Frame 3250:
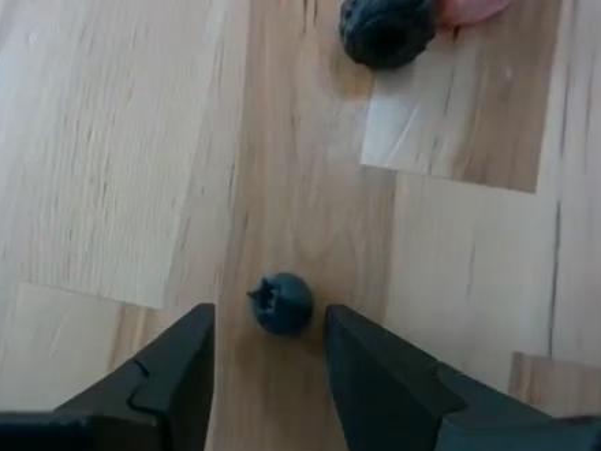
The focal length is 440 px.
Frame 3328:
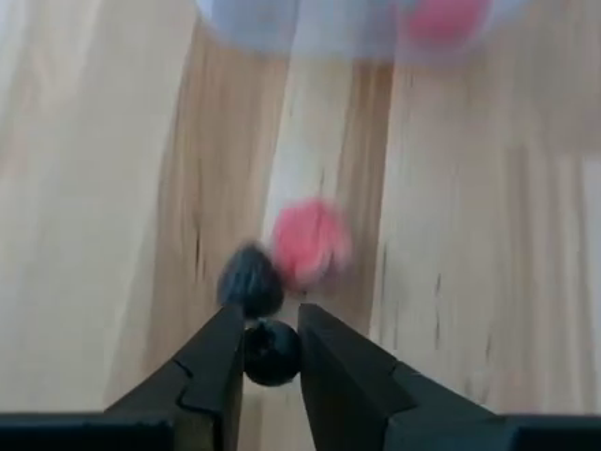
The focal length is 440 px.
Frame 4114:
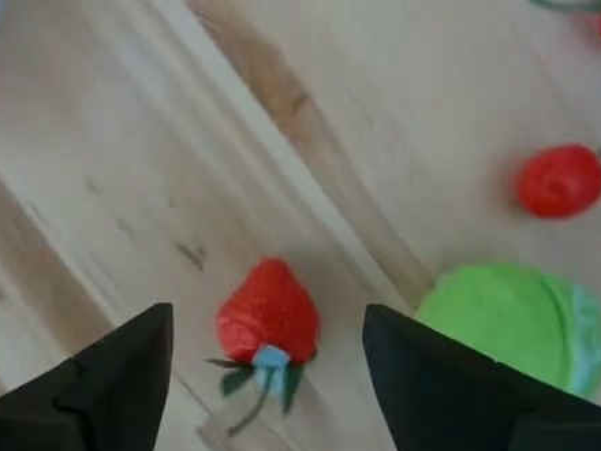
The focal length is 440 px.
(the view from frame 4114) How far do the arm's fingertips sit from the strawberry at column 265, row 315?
The strawberry at column 265, row 315 is 1.7 cm away.
